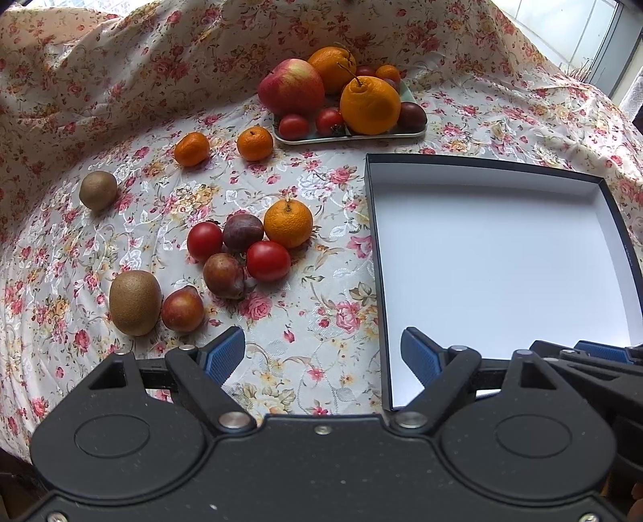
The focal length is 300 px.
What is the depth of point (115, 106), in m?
0.317
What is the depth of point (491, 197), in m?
0.280
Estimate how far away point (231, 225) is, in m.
0.248
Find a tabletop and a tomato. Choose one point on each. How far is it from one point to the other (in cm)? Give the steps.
Tabletop: at (314, 321), depth ≈ 23.8 cm
Tomato: at (268, 261), depth ≈ 23.5 cm
Gap across the image ≈ 6.0 cm
Depth gap = 23.8 - 23.5 = 0.3 cm
Straight-line distance = sqrt(gap across the image^2 + depth gap^2) = sqrt(6.0^2 + 0.3^2) = 6.0 cm
